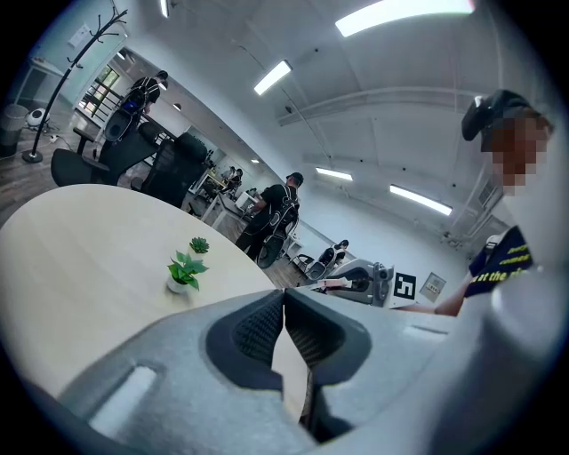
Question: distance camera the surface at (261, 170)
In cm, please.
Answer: The distance from the camera to the surface at (261, 170) is 476.1 centimeters.

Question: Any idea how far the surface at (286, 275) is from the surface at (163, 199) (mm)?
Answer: The actual distance between the surface at (286, 275) and the surface at (163, 199) is close to 2937 millimeters.

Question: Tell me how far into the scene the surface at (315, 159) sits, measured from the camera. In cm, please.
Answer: From the viewpoint of this photo, the surface at (315, 159) is 430.4 centimeters away.

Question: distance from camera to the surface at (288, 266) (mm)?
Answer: From the lens, the surface at (288, 266) is about 4006 millimeters away.

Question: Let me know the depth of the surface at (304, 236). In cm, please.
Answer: The camera sees the surface at (304, 236) at a depth of 484.3 centimeters.

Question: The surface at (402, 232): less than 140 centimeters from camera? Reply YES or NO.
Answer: NO

